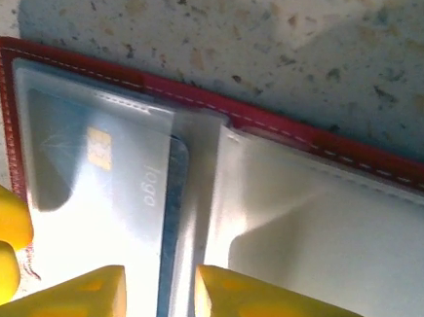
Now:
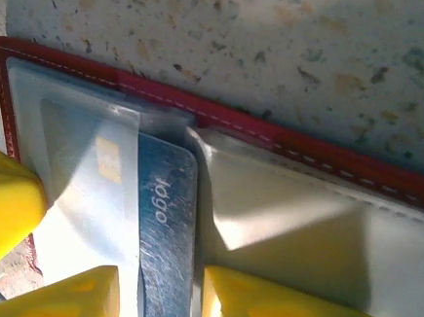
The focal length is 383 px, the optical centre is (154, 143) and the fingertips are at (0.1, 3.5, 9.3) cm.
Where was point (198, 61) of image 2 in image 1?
[262, 74]
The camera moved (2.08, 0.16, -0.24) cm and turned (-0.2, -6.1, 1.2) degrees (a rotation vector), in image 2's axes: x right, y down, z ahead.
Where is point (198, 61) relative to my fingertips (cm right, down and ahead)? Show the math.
Same point in image 1: (262, 74)
Lens distortion: small
Corrected for the turn = (262, 74) rotated by (0.2, 6.1, -1.2) degrees = (306, 67)
Parallax in x = 306 - 198 = 108 px
Pixels from centre = 306 - 154 = 152 px
Depth = (focal length * move right - pixels from centre * move ahead) / parallax = (383 * 2.08 - 152 * (-0.24)) / 108 = (796.64 - (-36.48)) / 108 = 833.12 / 108 = 7.7 cm
Right of the camera = (x - centre x) * depth / focal length = (198 - 154) * 7.7 / 383 = 0.9 cm
Down from the camera = (y - centre y) * depth / focal length = (61 - 143) * 7.7 / 383 = -1.6 cm
From the fingertips = (right, down, depth) - fingertips = (0.9, -1.6, 7.7) - (0.1, 3.5, 9.3) = (0.8, -5.1, -1.6) cm
If I closed now, would that point be between the fingertips? no
